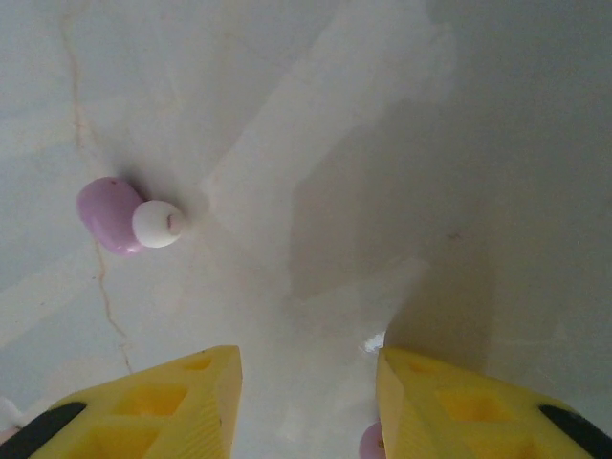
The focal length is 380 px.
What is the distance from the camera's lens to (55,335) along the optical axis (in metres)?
0.178

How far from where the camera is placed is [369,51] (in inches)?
2.47

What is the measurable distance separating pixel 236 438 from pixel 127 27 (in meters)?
0.147

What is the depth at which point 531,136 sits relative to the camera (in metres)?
0.059

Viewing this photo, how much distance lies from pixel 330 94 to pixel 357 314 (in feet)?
0.170

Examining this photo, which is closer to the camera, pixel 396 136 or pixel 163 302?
pixel 396 136

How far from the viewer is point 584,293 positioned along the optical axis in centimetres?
6.7

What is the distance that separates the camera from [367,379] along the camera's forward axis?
101 millimetres

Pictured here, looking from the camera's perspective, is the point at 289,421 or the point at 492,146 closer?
the point at 492,146

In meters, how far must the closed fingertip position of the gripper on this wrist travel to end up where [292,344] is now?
0.015

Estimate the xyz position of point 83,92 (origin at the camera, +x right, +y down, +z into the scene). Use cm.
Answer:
(-5.6, -3.5, 9.5)

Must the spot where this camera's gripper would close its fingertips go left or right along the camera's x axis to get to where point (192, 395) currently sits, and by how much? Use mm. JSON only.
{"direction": "left", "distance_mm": 21}

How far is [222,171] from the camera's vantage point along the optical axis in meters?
0.088

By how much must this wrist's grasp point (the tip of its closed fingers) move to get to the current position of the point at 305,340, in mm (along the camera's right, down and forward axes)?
(-1, -3, 11)

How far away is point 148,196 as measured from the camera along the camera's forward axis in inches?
4.05

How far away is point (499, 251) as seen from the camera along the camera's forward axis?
7.0 cm

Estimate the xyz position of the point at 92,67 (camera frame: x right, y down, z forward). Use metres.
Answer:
(-0.051, -0.039, 0.090)

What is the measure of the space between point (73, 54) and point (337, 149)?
0.231 ft

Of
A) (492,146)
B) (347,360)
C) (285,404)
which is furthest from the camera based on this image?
(285,404)

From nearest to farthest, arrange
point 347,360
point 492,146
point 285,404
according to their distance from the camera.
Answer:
point 492,146, point 347,360, point 285,404

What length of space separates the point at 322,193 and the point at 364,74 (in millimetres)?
25

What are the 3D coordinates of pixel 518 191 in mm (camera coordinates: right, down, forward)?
(37, -6, 64)

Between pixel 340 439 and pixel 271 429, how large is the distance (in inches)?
1.13

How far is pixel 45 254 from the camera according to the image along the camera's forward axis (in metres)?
0.144

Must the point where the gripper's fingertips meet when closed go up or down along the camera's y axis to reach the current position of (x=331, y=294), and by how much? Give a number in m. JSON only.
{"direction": "up", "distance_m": 0.018}

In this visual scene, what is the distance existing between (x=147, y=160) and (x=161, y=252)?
0.030m
